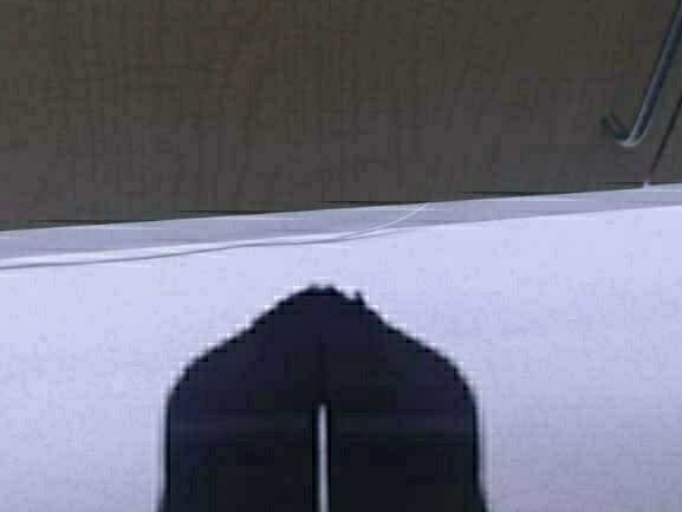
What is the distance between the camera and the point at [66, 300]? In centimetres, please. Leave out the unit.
74.1

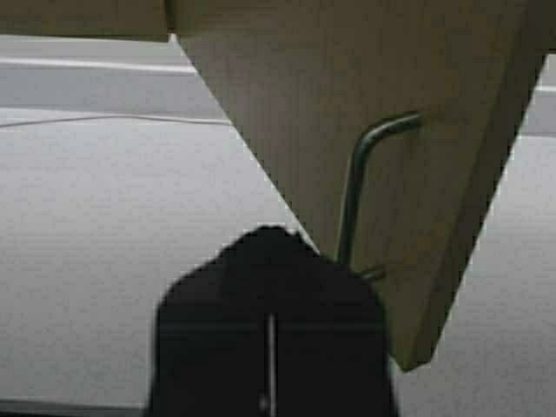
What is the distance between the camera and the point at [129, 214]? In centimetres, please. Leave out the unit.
82.4

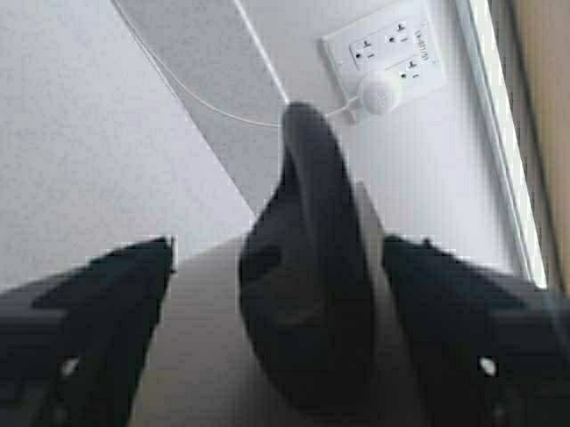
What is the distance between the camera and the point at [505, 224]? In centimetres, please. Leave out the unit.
73.0

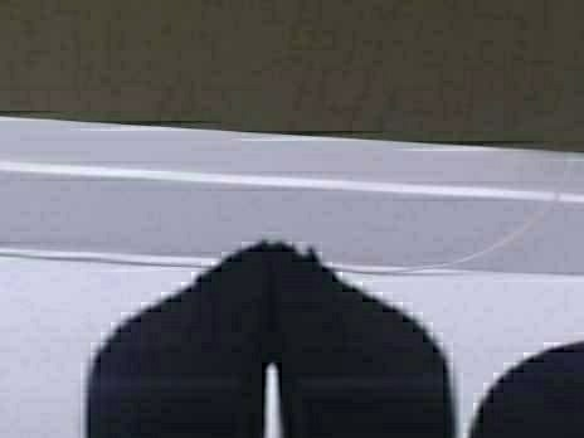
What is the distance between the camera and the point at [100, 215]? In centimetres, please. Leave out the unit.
80.7

